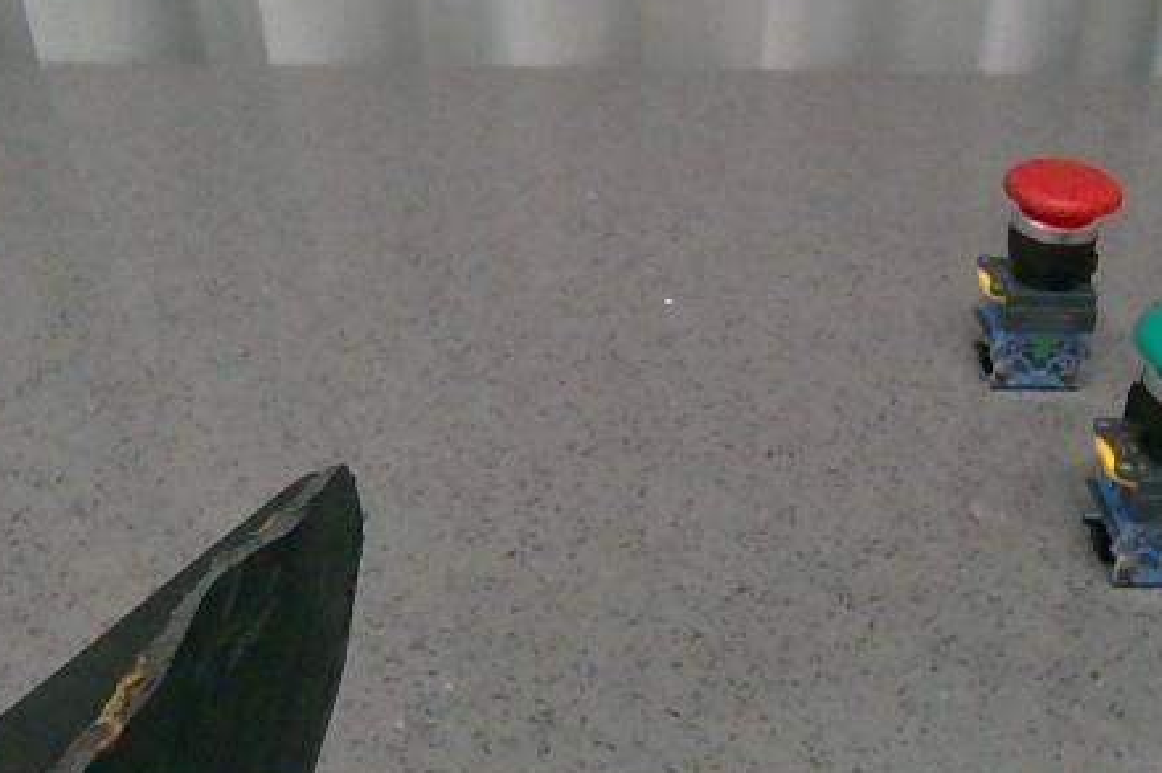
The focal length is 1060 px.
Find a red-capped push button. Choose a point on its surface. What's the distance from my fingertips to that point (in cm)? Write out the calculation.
Where the fingertips would meet: pixel (774, 492), depth ≈ 10.2 cm
Red-capped push button: pixel (1057, 189), depth ≈ 33.9 cm
Ahead = object depth − fingertip depth = 33.9 − 10.2 = 23.7 cm
Right of the fingertips ≈ 11.2 cm
Down from the fingertips ≈ -4.7 cm
Straight-line distance = √(ahead² + right² + down²) = √(23.7² + 11.2² + (-4.7)²) = 26.6 cm
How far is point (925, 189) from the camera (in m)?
0.52
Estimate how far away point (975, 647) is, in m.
0.27
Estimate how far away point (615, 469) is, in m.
0.33
